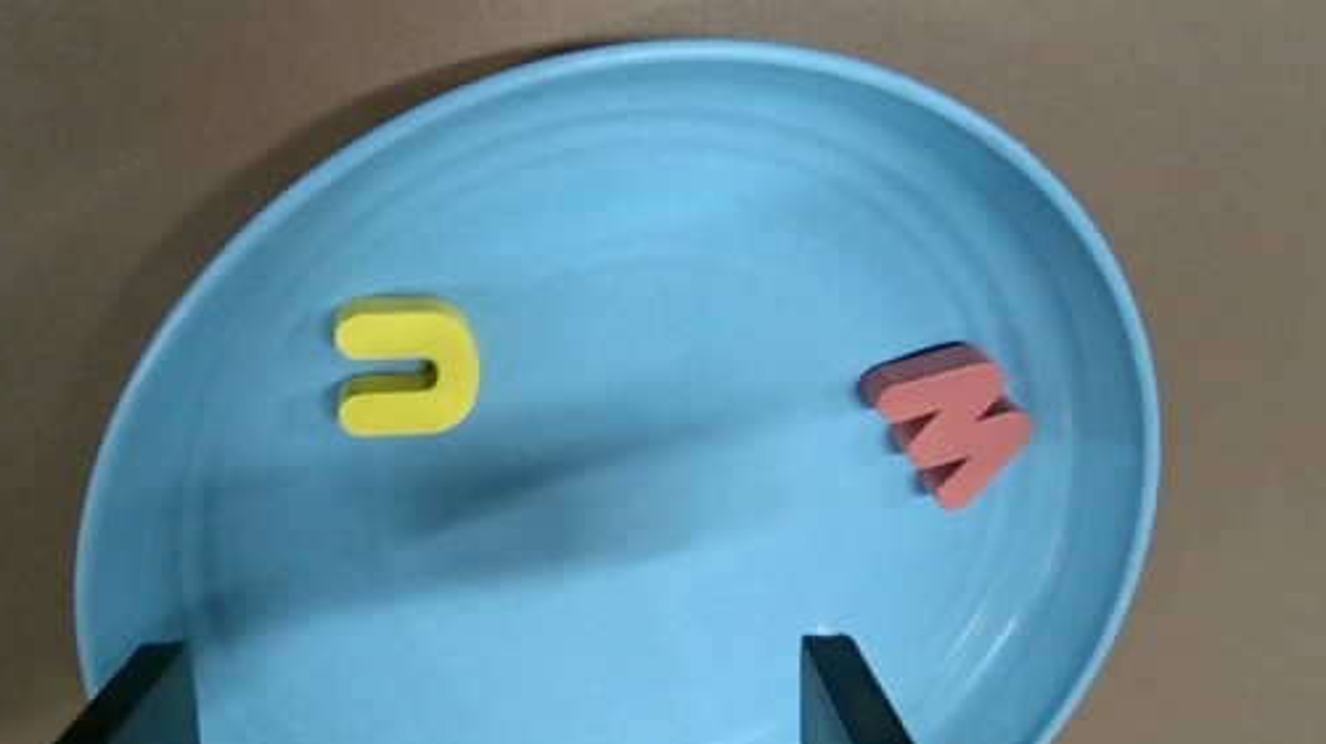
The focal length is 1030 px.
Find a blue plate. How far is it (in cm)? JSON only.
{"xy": [496, 647], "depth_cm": 20.7}
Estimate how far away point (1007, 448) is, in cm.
20.3
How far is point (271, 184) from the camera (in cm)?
17.2
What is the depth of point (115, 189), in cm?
16.7
